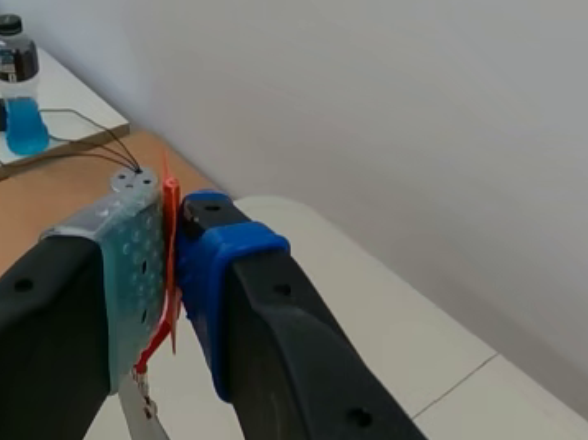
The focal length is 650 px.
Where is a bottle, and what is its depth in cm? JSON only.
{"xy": [15, 56], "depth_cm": 94.1}
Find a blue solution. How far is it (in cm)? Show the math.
Pixel: (25, 130)
Opposite edges: (26, 97), (28, 154)
Size in pixels = sqrt((28 - 26)^2 + (154 - 97)^2) = 57 px
Real size ≈ 9.4 cm
Depth = focal length * real size / size in pixels = 650 * 9.4 / 57 = 107.2 cm
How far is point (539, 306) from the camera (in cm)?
62.7
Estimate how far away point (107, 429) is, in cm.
44.3
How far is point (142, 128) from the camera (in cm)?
115.2
